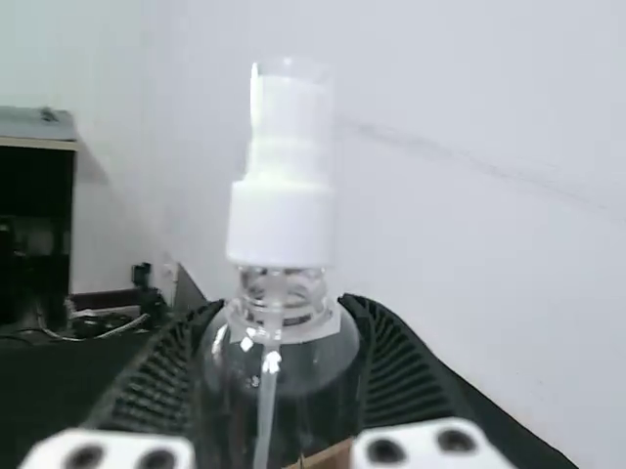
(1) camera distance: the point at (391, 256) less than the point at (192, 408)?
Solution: no
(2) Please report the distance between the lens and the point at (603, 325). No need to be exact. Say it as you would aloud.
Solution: sixteen inches
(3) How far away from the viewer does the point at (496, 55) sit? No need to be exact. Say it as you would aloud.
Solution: eighteen inches
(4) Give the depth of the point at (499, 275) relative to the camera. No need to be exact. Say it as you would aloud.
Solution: nineteen inches
